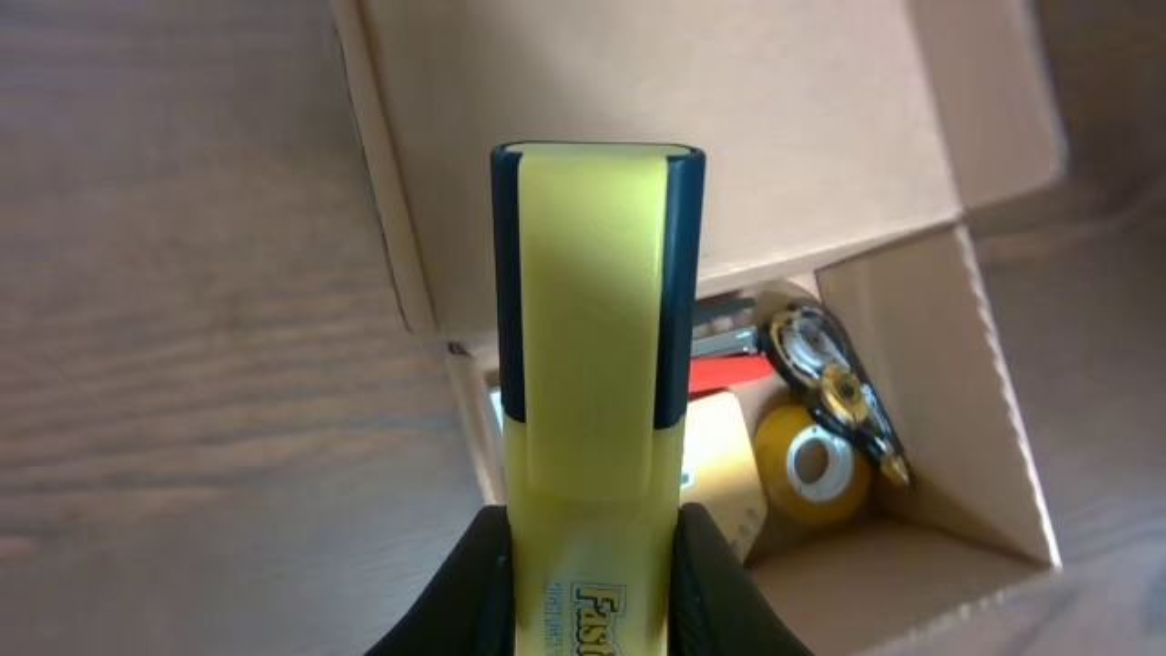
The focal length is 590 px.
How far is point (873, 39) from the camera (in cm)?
20.6
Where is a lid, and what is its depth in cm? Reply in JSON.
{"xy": [798, 84], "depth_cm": 20.1}
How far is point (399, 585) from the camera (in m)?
0.27
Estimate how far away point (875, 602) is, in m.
0.22
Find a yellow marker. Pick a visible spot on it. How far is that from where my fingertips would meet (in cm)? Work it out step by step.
Where the fingertips would meet: at (581, 538), depth: about 9.5 cm
Yellow marker: at (596, 201), depth: about 6.4 cm
Ahead = object depth - fingertip depth = 6.4 - 9.5 = -3.1 cm
Right of the fingertips: about 0.2 cm
Down from the fingertips: about -4.8 cm
Total distance = sqrt(ahead^2 + right^2 + down^2) = sqrt((-3.1)^2 + 0.2^2 + (-4.8)^2) = 5.7 cm
